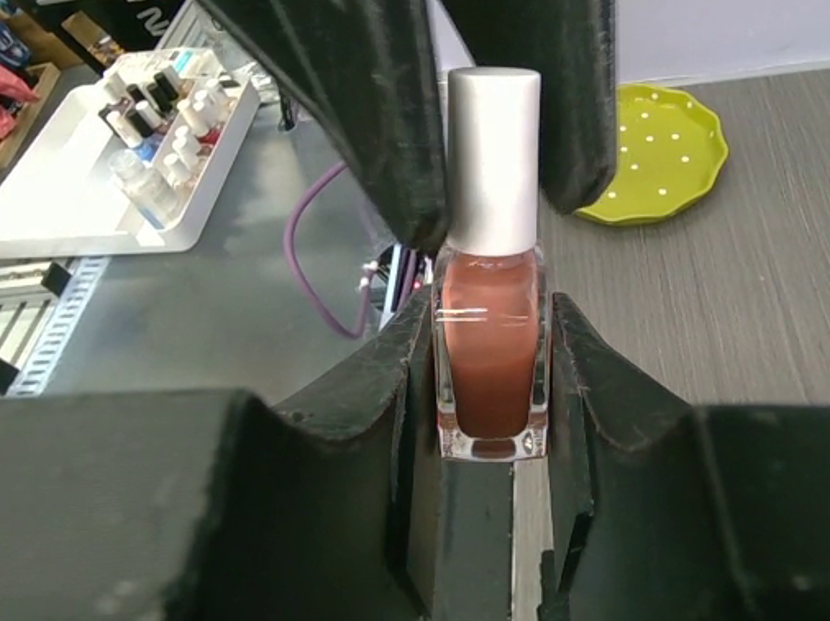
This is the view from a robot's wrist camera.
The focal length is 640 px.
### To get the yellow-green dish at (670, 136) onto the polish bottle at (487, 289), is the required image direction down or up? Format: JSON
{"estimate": "down"}

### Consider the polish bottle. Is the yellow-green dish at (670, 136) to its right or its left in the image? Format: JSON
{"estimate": "right"}

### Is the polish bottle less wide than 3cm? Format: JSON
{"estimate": true}

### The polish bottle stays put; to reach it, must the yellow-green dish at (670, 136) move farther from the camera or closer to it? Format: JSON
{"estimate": "closer"}

